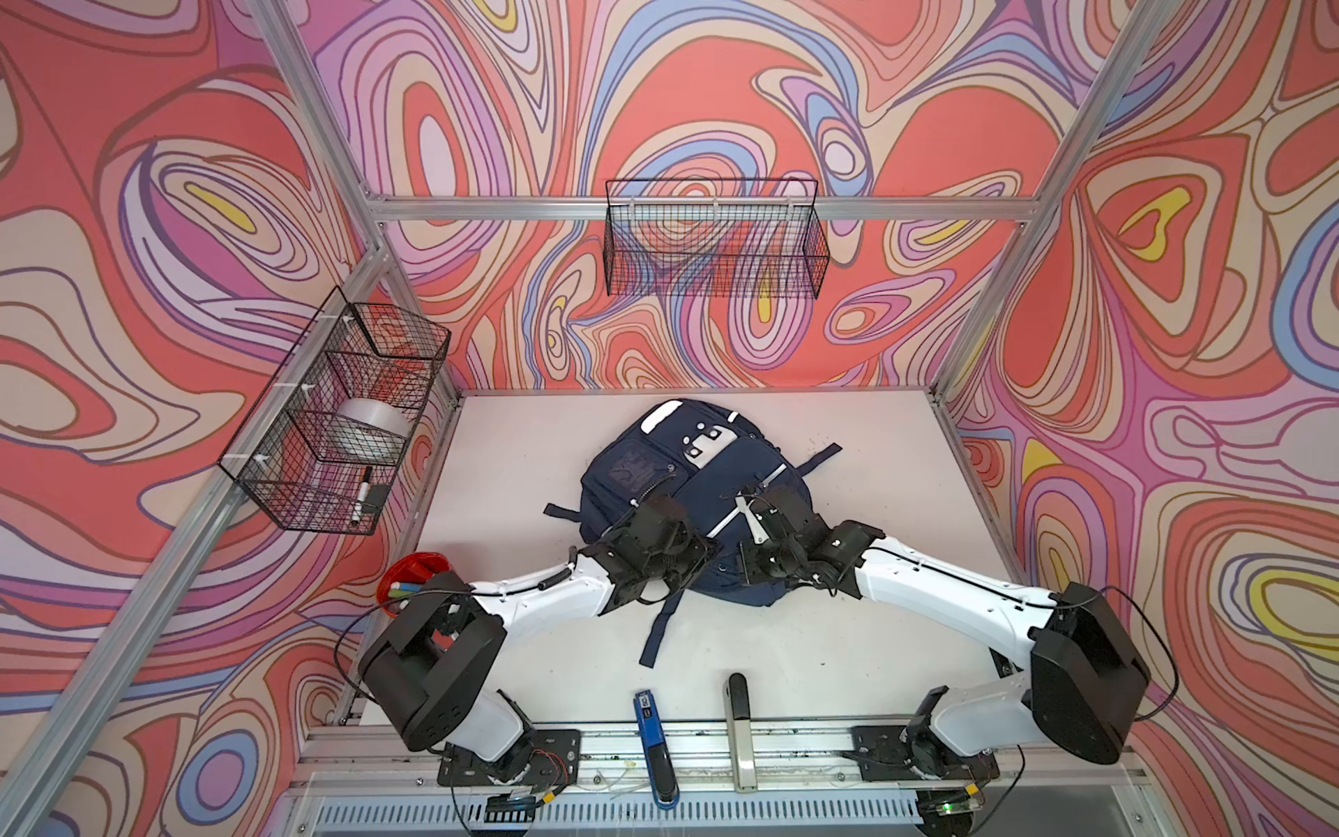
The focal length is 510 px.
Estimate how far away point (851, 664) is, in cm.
83.6
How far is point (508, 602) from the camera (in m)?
0.49
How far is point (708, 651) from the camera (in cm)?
84.8
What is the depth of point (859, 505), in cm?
103.9
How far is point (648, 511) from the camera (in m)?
0.68
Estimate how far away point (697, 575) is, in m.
0.79
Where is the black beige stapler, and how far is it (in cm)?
(736, 687), 76.2 cm
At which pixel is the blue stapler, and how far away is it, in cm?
(648, 722), 74.0 cm
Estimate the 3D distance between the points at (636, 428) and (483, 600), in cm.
62.8
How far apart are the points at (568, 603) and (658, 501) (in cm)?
19.3
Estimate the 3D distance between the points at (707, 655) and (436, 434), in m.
0.81
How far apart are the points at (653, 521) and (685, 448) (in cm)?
35.2
